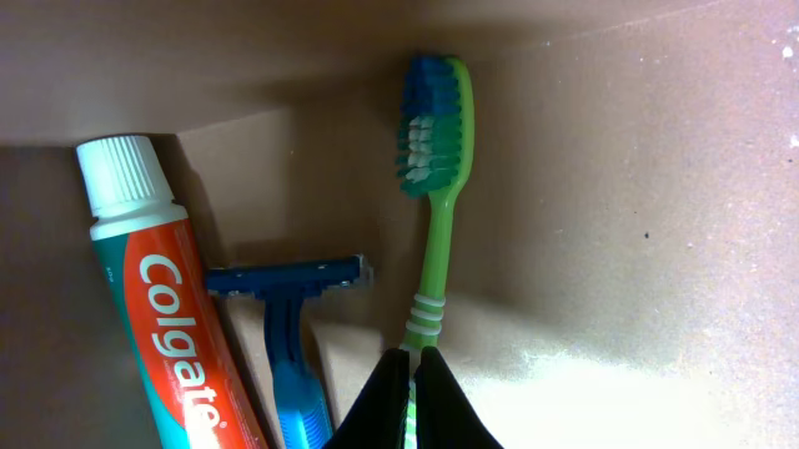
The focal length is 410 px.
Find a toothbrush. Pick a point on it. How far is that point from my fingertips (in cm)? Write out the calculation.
Where the fingertips would meet: pixel (398, 368), depth ≈ 9.5 cm
Toothbrush: pixel (437, 126), depth ≈ 9.4 cm
Forward = object depth − fingertip depth = 9.4 − 9.5 = -0.1 cm
Right of the fingertips ≈ 0.9 cm
Down from the fingertips ≈ -5.7 cm
Straight-line distance = √(forward² + right² + down²) = √((-0.1)² + 0.9² + (-5.7)²) = 5.8 cm
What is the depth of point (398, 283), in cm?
10.9
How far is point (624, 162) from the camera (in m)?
0.097
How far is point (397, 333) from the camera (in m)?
0.111
